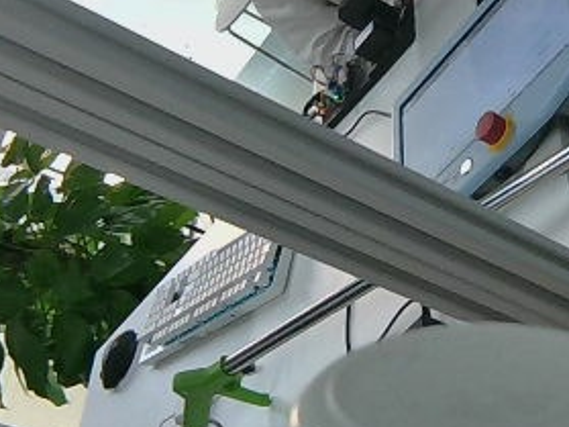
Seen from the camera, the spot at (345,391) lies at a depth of 129mm.
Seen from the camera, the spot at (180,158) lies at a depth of 445mm.
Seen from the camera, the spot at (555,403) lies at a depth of 123mm.
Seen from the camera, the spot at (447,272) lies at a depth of 500mm.
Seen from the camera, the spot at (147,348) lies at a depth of 1546mm.
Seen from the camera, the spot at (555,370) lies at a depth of 132mm.
